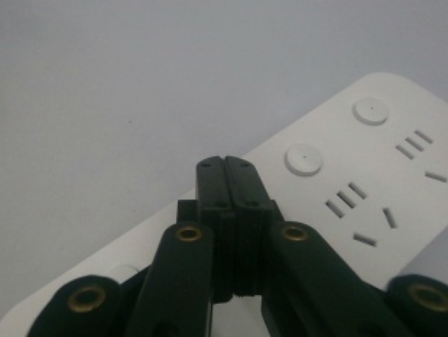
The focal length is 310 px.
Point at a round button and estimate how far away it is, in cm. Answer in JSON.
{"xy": [302, 159], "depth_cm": 12.5}
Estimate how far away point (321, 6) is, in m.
0.232
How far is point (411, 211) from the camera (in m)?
0.113
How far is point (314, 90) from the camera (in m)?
0.188
